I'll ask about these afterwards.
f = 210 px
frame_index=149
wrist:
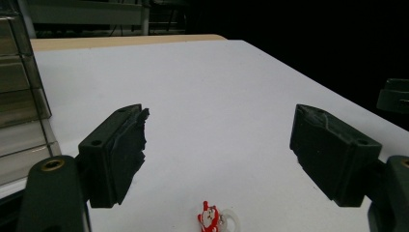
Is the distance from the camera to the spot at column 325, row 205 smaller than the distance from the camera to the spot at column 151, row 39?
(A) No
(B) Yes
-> B
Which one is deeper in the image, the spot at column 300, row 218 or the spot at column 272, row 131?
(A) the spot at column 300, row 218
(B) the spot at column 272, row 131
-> B
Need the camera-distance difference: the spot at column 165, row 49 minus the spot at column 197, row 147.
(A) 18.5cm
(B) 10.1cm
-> A
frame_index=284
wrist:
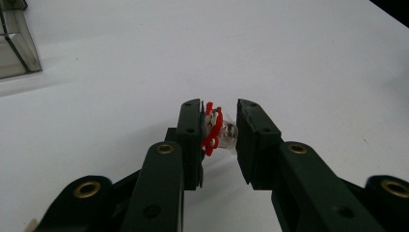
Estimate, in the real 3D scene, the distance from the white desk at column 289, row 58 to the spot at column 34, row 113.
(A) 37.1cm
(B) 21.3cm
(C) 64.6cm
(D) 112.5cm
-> B
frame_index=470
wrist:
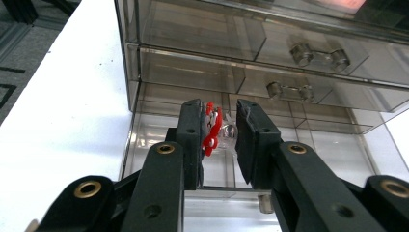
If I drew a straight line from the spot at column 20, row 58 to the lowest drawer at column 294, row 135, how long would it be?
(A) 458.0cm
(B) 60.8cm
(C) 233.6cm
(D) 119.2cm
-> D
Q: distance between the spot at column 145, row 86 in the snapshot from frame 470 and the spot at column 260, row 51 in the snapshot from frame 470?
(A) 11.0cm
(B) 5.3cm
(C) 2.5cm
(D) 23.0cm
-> A
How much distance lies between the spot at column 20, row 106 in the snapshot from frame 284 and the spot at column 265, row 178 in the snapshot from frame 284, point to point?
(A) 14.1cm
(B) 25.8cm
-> A
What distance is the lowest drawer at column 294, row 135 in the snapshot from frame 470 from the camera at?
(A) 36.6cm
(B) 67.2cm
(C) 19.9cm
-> C
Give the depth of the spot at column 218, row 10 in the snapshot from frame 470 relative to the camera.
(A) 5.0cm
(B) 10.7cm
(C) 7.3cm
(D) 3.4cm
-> B
